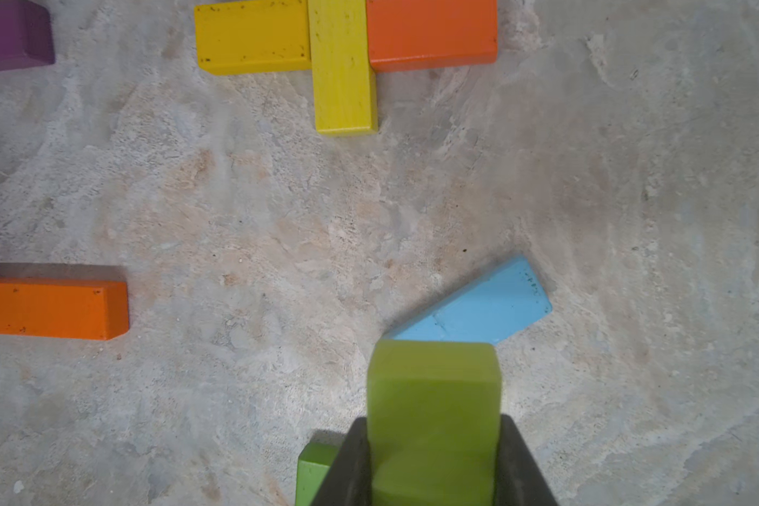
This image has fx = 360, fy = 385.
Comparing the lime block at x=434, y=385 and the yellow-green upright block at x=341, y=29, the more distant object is the yellow-green upright block.
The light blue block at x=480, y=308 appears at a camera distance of 17.9 centimeters.
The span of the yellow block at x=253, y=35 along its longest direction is 6.0 centimeters.
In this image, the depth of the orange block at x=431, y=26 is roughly 17.1 centimeters.
